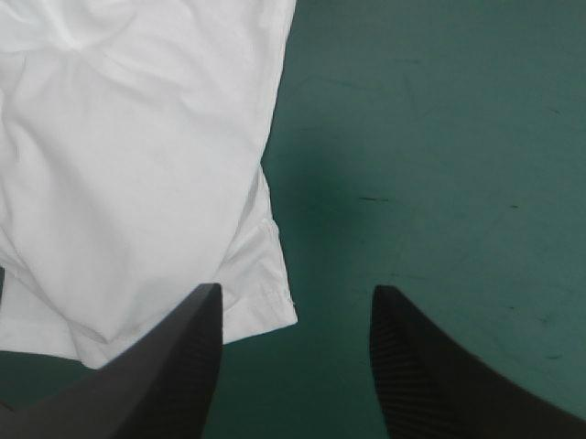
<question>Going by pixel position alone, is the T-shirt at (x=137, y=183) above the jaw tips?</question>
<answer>Yes.</answer>
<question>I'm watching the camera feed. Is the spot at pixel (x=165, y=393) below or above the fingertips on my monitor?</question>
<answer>Below.</answer>
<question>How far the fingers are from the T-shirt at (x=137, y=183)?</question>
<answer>152 millimeters.</answer>
